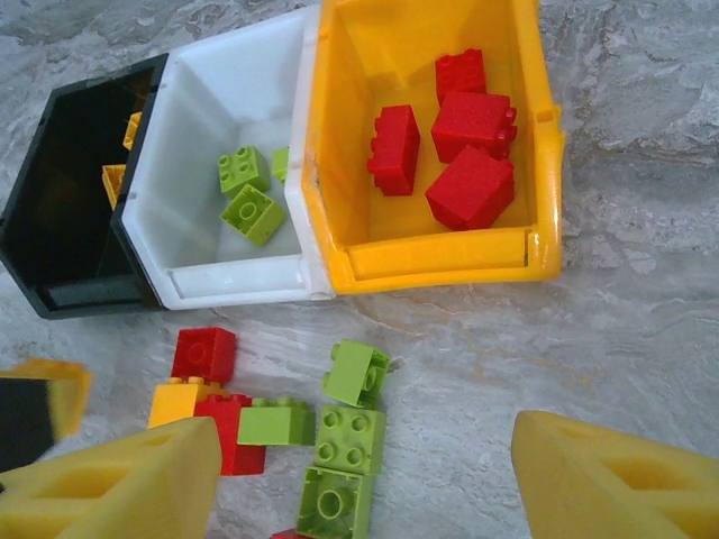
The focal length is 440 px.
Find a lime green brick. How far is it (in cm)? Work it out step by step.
Position in the image: (253, 213)
Opposite edges: (234, 199), (275, 230)
Apparent size = sqrt((275 - 234)^2 + (230 - 199)^2) = 51 px
Actual size ≈ 3.8 cm
Distance from the camera = focal length * actual size / apparent size = 440 * 3.8 / 51 = 32.8 cm
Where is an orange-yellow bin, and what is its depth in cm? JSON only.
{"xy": [365, 39], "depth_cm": 28.8}
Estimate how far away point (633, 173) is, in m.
0.247
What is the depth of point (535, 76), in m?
0.201
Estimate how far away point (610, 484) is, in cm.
6.2
